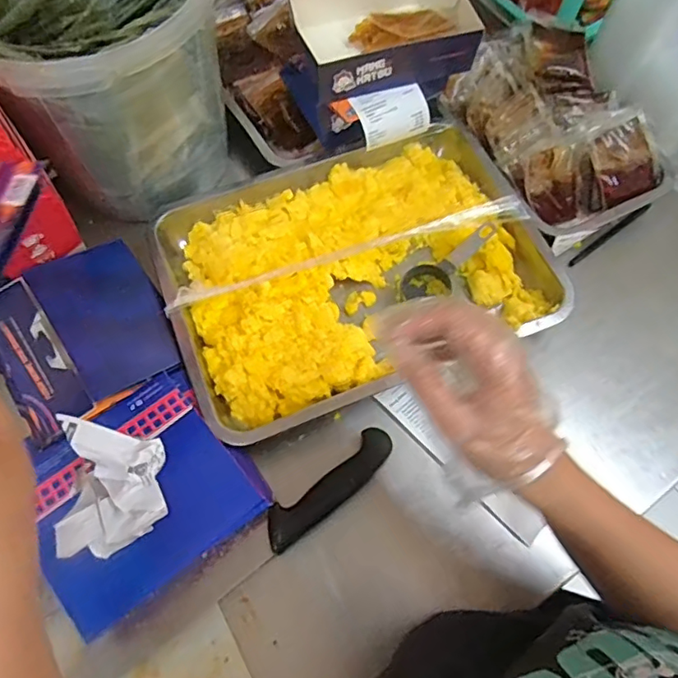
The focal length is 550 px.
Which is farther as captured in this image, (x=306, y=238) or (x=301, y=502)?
(x=306, y=238)

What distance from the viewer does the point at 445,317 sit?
324 mm

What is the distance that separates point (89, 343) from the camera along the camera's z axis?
0.55 metres

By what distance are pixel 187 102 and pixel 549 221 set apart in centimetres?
41.9

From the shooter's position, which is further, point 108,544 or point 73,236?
point 73,236

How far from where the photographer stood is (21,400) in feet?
1.70

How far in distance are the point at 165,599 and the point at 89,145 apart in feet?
1.38

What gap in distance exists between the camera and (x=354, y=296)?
0.62 m

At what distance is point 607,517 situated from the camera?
0.34 m

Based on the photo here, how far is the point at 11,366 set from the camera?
533mm

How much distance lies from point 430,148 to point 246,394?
391mm

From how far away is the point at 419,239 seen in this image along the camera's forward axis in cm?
64.4

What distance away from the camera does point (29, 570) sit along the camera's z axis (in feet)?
1.03

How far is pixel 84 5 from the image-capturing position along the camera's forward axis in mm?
549

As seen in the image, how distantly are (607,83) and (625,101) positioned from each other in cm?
3.3

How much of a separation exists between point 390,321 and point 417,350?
0.03m

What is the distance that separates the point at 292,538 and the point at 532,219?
0.41m

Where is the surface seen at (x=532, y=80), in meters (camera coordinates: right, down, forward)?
(0.233, -0.312, 0.668)

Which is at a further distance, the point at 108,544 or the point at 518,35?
the point at 518,35

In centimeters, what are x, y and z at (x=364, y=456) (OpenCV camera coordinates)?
(2.5, 11.4, 53.3)

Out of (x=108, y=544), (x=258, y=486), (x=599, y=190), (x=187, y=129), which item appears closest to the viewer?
(x=108, y=544)

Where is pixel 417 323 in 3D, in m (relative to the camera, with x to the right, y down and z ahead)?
(0.047, -0.009, 0.329)

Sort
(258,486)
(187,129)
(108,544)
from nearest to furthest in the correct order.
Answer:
1. (108,544)
2. (258,486)
3. (187,129)
